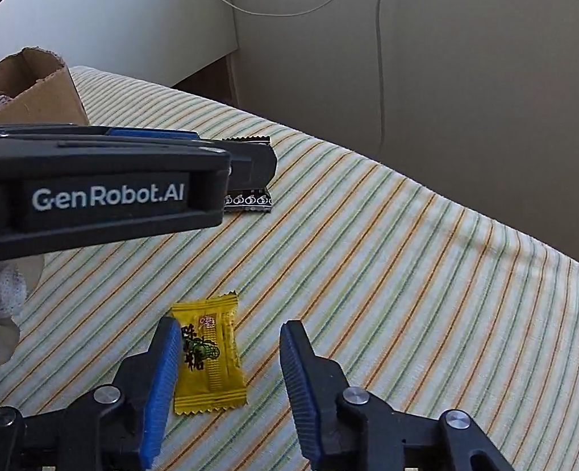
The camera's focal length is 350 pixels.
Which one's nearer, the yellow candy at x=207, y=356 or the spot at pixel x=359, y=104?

the yellow candy at x=207, y=356

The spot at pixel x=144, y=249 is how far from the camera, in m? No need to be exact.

0.16 m

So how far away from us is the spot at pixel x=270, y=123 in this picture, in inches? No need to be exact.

9 in

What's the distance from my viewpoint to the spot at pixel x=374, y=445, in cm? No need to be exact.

6 cm

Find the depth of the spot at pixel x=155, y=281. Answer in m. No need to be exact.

0.15 m

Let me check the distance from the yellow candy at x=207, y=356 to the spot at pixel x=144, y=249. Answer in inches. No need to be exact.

3 in

